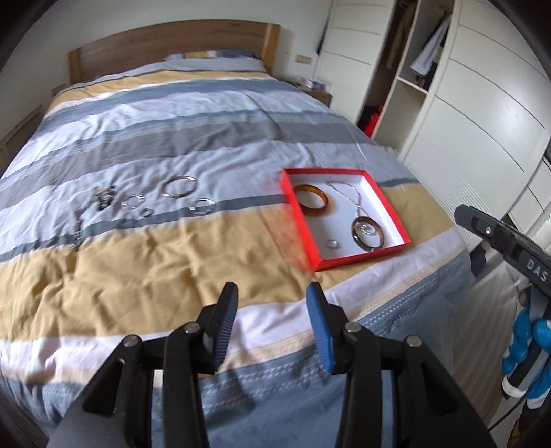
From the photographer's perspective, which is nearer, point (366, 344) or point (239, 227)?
point (366, 344)

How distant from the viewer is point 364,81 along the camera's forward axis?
121.5cm

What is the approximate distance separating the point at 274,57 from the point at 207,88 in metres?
1.160

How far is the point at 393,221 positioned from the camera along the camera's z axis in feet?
1.258

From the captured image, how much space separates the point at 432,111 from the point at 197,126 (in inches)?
50.11

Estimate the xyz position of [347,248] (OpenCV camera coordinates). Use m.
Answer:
(0.132, 0.028, 0.355)

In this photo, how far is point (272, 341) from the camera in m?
0.230

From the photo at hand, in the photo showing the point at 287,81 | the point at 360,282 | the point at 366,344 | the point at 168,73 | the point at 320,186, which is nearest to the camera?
the point at 366,344

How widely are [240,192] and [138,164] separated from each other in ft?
0.839

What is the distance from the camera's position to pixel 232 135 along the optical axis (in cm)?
51.4

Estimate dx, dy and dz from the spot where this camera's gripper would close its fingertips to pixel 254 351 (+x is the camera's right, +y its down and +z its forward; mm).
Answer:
(-22, 106, 91)

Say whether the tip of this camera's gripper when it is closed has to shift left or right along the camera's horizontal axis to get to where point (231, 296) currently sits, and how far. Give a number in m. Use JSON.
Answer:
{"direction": "left", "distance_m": 0.021}

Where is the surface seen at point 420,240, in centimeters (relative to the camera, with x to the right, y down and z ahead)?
(32.9, 1.8, 38.8)

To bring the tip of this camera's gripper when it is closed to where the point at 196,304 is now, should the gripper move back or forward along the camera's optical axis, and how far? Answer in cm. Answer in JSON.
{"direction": "forward", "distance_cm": 11.4}

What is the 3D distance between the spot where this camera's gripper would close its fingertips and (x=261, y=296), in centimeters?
14.9

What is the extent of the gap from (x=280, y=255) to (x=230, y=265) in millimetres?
76

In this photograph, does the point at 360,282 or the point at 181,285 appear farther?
the point at 360,282

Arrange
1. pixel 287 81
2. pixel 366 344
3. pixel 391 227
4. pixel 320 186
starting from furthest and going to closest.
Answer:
pixel 287 81
pixel 320 186
pixel 391 227
pixel 366 344

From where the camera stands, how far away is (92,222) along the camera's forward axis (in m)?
0.275

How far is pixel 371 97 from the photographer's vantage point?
1.308 meters

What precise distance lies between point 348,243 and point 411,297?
15.0cm

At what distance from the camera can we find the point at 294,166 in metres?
0.460

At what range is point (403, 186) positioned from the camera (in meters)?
0.505

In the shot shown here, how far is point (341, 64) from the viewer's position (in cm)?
135.5

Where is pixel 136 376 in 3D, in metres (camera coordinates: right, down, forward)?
(-0.046, 0.049, 0.048)

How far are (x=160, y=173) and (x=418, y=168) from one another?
1371 mm

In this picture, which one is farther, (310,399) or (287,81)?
(287,81)
